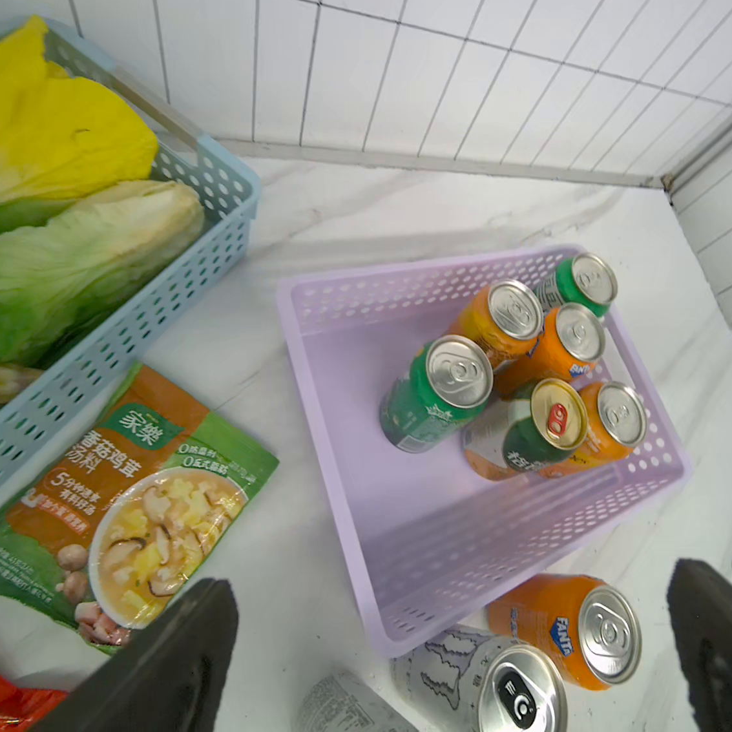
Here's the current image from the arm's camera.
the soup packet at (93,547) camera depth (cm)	28
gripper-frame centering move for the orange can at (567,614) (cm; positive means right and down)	[9, 19]
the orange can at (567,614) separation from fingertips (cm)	25
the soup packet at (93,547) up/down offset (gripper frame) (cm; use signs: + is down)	15
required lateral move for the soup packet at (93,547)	left
